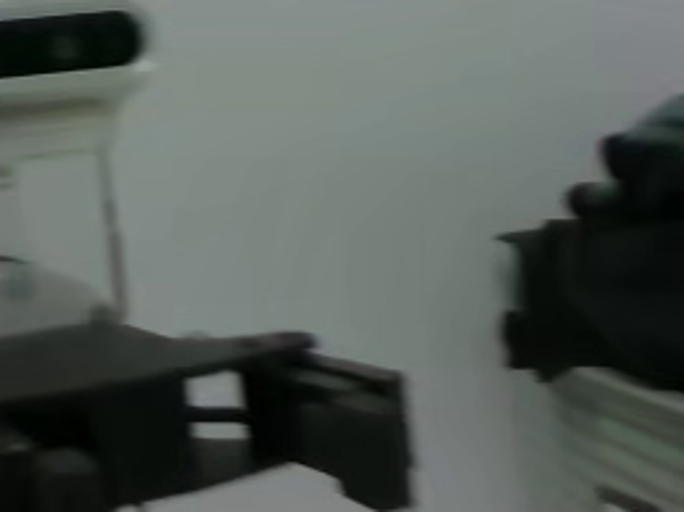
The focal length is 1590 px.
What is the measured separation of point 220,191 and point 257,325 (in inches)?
2.71

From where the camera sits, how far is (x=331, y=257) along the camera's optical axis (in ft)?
2.598

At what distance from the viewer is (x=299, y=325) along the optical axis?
0.792m

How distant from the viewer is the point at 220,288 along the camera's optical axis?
783 mm

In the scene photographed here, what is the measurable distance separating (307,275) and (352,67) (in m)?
0.105

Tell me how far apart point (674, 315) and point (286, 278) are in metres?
0.282

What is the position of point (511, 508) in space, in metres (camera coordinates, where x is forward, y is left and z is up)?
(0.821, -0.082, -0.124)

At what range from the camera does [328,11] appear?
30.63 inches

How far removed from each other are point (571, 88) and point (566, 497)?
23.6 cm

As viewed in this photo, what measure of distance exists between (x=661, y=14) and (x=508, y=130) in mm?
97

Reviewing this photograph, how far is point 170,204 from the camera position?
77.3 cm

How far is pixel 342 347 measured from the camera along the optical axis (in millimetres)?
798

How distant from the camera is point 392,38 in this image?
0.786 meters

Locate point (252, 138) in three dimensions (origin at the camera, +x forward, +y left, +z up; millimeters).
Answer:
(777, 43, 57)

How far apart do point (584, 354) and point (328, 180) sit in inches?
9.11

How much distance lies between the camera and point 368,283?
0.797 metres

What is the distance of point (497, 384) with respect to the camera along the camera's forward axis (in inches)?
32.06

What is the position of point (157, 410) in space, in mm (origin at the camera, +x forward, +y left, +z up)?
(396, 46, -38)
